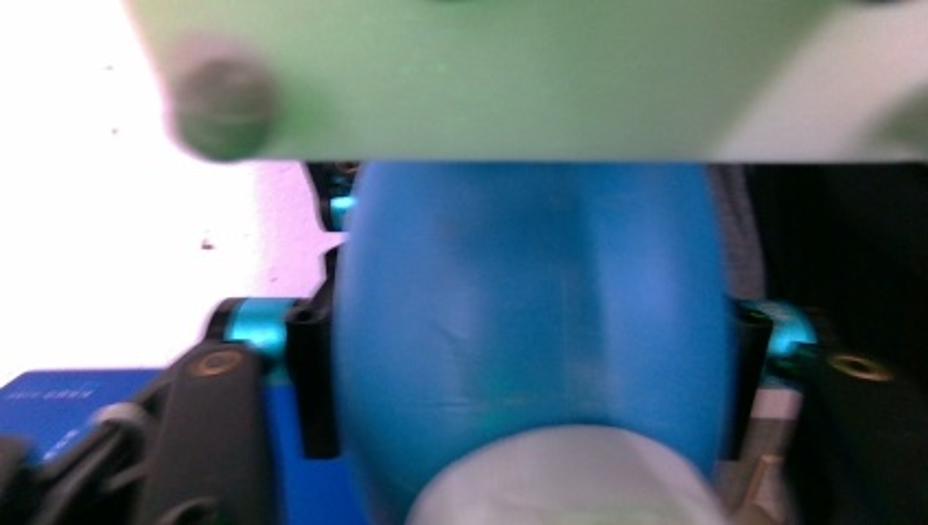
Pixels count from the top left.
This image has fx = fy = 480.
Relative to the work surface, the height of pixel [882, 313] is 2 centimeters.
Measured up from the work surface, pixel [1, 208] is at 0 centimeters.
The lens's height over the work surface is 28 centimeters.
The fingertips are 17 centimeters off the work surface.
